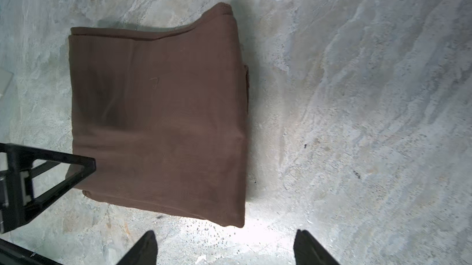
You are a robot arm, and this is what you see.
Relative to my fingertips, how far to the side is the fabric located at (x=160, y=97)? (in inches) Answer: 3.4 in left
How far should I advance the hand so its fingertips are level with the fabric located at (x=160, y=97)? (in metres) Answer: approximately 0.199 m
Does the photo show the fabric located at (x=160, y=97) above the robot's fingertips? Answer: yes
